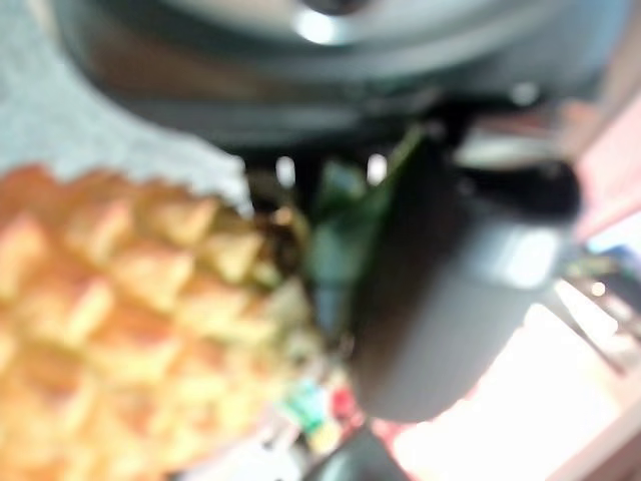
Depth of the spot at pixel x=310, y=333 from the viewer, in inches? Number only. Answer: 3.4
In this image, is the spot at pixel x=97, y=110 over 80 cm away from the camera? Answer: no
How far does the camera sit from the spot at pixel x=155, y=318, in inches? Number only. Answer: 2.8
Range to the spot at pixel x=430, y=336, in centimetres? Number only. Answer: 5.7
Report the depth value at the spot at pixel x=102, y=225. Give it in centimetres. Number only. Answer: 7.0
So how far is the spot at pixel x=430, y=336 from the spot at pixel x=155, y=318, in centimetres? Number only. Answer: 6.2
